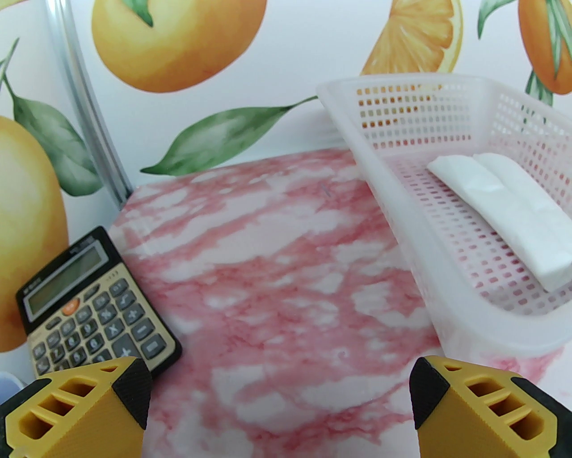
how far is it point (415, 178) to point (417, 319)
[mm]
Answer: About 177 millimetres.
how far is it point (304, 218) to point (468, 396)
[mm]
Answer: About 252 millimetres.
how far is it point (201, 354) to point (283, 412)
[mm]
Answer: About 75 millimetres.
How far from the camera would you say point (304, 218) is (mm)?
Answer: Maybe 302 millimetres.
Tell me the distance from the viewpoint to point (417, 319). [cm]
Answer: Maybe 18.7 centimetres.
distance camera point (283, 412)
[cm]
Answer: I'd say 15.7 centimetres.
